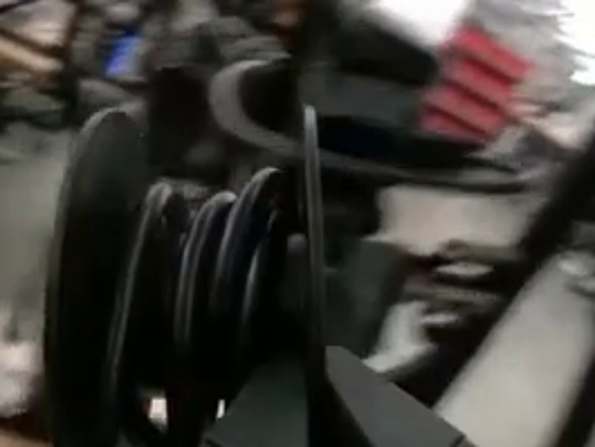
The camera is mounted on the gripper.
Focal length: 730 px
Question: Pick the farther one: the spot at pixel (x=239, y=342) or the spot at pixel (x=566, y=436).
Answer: the spot at pixel (x=566, y=436)

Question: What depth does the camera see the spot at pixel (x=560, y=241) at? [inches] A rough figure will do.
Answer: roughly 29 in

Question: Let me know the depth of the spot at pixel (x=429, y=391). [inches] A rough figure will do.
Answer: roughly 31 in

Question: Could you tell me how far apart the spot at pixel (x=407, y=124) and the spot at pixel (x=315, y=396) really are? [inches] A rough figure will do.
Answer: roughly 10 in

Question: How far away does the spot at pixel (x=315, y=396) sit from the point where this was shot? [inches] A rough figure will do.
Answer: roughly 3 in

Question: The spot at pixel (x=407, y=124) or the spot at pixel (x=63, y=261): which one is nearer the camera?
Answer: the spot at pixel (x=63, y=261)

